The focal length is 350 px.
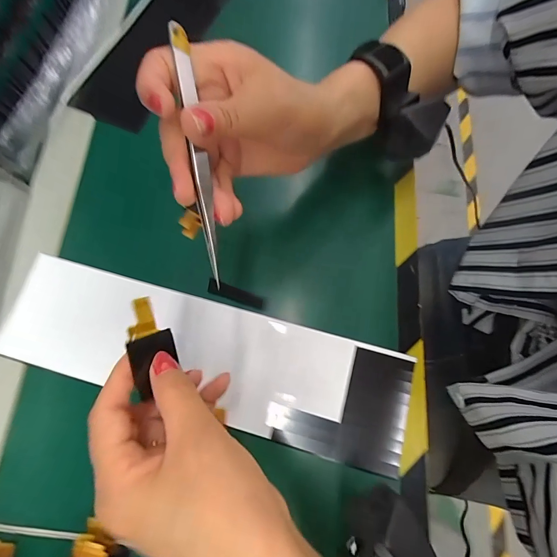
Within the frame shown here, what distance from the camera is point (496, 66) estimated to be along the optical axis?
26.5cm

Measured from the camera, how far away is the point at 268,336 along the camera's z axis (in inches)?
10.65

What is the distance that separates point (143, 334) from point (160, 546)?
9.2 cm

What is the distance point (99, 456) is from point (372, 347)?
0.615ft

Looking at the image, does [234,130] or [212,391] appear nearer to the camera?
[234,130]

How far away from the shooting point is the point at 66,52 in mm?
329

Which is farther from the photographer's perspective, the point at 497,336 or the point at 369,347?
the point at 497,336

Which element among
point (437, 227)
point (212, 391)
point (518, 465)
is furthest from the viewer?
point (437, 227)

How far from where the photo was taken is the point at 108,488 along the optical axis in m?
0.144

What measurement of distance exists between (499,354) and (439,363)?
0.066 metres

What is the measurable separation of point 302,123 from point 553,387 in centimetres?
29.5

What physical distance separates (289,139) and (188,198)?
71mm

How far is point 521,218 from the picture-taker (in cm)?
28.7

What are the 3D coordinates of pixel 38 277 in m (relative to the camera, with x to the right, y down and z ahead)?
(-0.201, -0.001, 0.290)

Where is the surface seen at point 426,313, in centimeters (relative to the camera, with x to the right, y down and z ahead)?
(18.9, 4.4, 44.1)

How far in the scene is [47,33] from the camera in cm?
32.2

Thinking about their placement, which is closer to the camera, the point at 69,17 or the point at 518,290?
the point at 518,290

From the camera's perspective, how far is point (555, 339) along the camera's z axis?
29.5 centimetres

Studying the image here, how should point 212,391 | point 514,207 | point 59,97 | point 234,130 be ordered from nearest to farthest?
point 234,130 → point 212,391 → point 514,207 → point 59,97

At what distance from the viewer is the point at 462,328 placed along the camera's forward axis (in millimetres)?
399

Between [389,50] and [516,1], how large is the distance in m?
0.082

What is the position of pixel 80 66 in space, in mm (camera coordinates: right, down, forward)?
(-192, -206, 335)

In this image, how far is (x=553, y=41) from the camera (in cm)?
21.9
